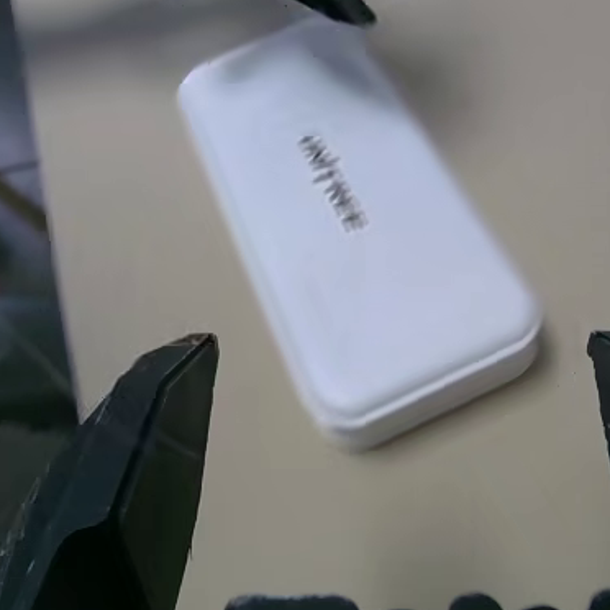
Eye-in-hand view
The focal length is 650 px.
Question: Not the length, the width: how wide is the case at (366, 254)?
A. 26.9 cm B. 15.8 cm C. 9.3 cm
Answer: C

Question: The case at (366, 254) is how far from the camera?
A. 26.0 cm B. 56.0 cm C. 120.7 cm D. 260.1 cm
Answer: A

